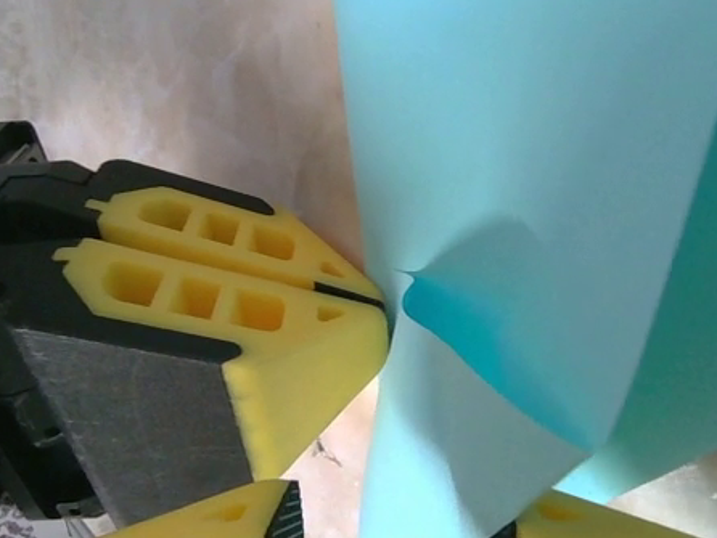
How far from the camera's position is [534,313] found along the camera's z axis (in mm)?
106

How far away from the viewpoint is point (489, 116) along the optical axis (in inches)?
4.14

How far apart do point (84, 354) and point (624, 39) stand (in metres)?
0.096

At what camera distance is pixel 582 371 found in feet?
0.331

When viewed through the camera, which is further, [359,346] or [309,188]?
[309,188]

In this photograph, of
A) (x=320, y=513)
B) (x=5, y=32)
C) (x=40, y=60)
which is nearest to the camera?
(x=320, y=513)

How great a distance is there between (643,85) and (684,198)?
0.016 m

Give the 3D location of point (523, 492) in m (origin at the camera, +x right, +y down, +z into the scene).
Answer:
(0.021, 0.029, 0.081)

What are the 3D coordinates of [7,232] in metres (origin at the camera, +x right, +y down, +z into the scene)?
(-0.071, -0.007, 0.130)

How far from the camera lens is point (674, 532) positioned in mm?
70

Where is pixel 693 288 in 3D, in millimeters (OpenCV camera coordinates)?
(46, 3, 83)

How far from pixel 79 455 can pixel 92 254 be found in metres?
0.039

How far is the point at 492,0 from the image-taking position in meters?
0.099

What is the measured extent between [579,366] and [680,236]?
1.11 inches

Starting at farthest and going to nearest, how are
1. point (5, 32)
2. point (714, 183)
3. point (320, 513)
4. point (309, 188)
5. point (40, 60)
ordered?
point (5, 32), point (40, 60), point (320, 513), point (309, 188), point (714, 183)

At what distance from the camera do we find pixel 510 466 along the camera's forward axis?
3.68 inches

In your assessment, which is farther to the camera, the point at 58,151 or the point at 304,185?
the point at 58,151

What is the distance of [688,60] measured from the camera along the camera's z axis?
3.05 inches

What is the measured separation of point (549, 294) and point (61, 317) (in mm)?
81

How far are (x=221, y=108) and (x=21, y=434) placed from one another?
98mm

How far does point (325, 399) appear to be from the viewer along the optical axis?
0.423 feet

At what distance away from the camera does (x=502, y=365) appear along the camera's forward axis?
0.115 meters

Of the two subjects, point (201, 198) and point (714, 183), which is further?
point (201, 198)
